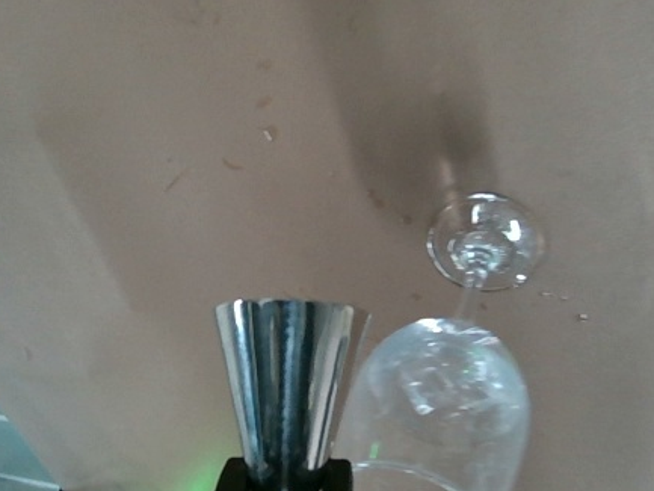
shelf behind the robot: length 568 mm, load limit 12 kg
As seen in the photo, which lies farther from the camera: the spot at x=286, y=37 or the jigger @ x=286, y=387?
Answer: The spot at x=286, y=37
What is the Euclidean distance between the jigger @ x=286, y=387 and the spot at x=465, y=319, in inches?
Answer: 11 inches
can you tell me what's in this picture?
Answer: a shiny metal cup shaped like a jigger is held in a black gripper next to a clear stemmed glass, over a beige surface with a few droplets on it.
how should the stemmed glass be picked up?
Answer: grip it gently and keep it steady, since glass like that can break easily.
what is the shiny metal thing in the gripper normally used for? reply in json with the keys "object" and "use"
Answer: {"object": "jigger", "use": "measuring liquids for drinks"}
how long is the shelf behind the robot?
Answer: the shelf is 568 mm long.
